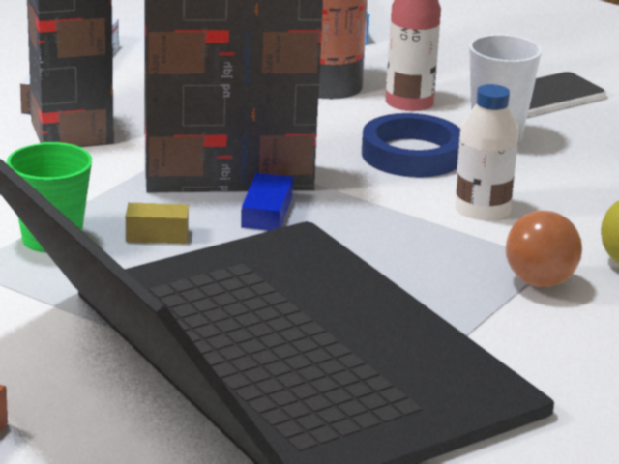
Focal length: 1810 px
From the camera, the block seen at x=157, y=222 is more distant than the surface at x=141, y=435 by 0.9 feet.
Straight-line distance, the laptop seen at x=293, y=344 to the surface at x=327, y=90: 1.7 feet.
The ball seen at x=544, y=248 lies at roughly 5.0 feet from the camera.
